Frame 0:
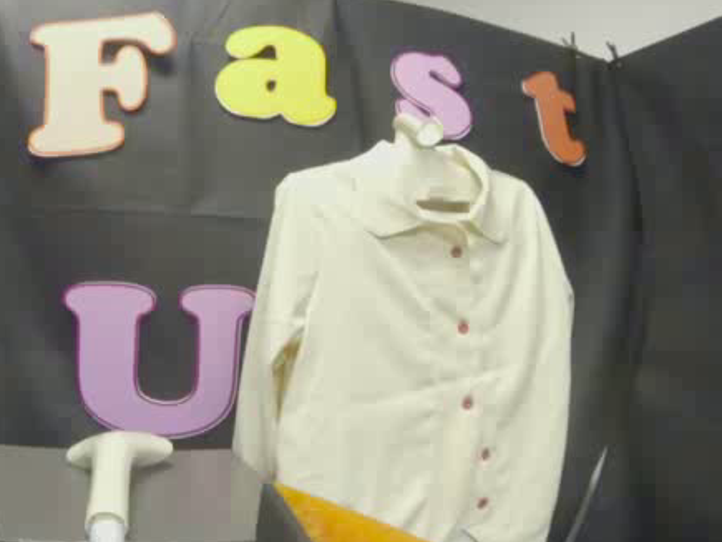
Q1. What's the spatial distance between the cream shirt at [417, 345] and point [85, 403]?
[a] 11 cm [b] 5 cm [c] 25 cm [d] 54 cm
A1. [d]

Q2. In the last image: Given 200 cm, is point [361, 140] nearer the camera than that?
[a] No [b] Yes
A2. [b]

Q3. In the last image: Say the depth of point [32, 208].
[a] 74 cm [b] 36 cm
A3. [a]

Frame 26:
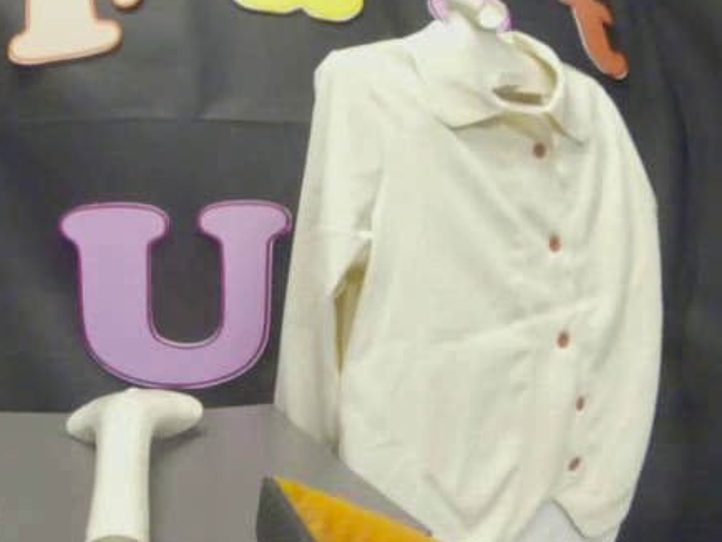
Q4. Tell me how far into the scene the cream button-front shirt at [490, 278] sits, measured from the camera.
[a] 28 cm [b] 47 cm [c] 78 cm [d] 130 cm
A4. [b]

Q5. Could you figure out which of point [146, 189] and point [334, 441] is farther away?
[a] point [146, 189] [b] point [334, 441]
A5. [a]

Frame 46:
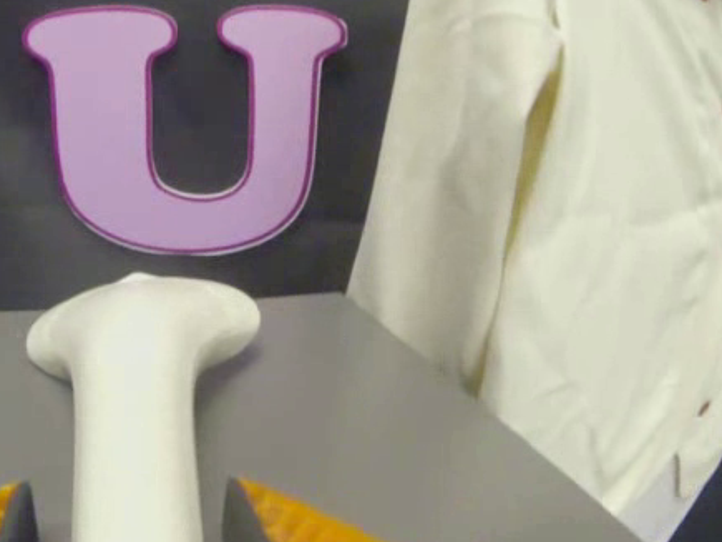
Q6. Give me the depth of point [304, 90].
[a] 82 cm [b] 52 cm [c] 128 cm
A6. [b]

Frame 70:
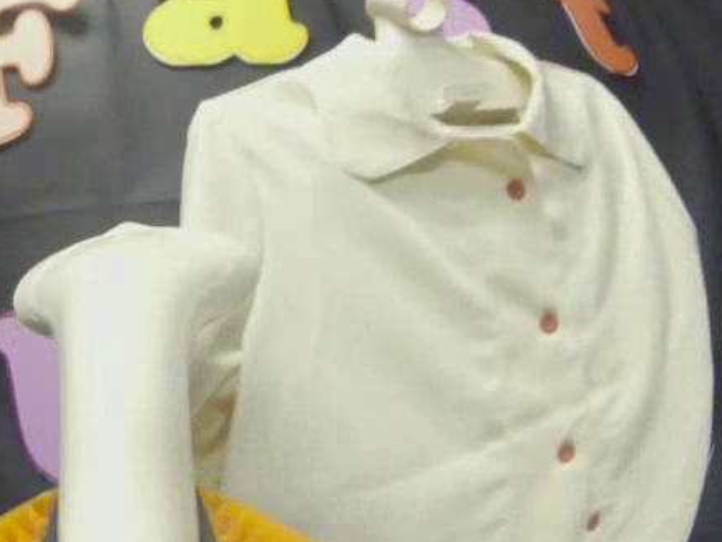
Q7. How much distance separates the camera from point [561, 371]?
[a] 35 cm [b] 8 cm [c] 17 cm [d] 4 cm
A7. [a]

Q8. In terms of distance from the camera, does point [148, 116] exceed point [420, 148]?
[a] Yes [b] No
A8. [a]

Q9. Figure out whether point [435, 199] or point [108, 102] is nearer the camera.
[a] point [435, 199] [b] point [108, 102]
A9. [a]

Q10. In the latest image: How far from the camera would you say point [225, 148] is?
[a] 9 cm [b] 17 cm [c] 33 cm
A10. [c]

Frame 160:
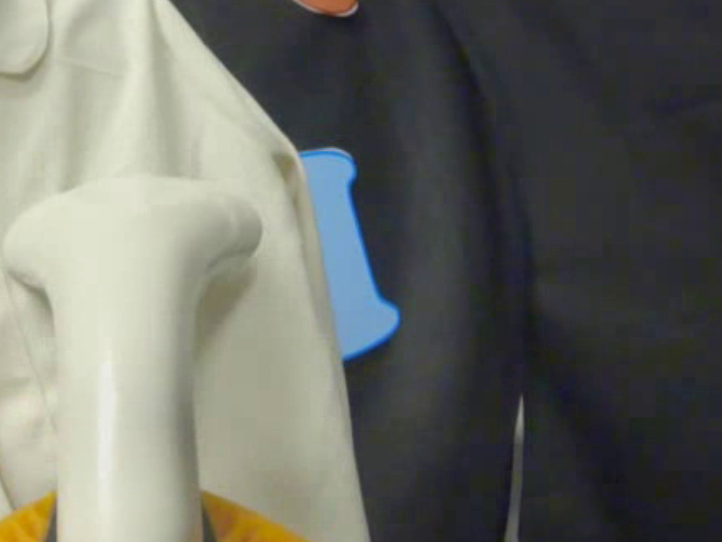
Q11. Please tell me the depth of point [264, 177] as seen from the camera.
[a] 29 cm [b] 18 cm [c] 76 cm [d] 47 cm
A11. [a]

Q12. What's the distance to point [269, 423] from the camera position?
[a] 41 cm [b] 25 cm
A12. [b]

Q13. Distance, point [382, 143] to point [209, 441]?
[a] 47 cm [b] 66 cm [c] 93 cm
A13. [b]

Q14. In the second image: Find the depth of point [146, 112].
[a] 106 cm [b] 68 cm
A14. [b]

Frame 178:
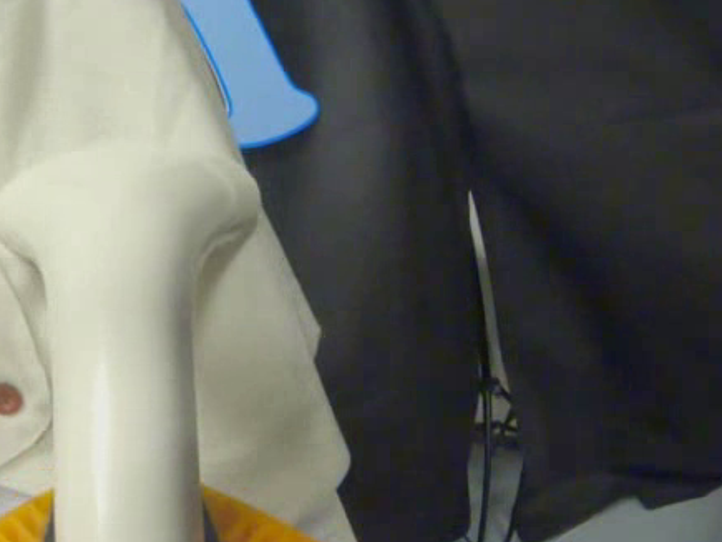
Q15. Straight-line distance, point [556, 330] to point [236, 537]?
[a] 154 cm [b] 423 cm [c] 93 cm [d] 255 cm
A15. [c]

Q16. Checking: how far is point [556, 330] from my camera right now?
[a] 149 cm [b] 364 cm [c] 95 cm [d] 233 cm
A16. [c]

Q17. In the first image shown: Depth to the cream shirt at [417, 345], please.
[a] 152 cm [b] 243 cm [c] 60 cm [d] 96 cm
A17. [c]

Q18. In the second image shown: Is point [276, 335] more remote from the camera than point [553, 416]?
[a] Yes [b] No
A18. [a]

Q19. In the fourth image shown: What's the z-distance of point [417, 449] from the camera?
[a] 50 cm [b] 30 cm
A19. [b]

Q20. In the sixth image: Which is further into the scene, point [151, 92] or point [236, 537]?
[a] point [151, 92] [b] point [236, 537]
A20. [a]

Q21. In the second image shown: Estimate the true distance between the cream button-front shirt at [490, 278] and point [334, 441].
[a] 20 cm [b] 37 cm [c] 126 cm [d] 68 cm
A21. [a]

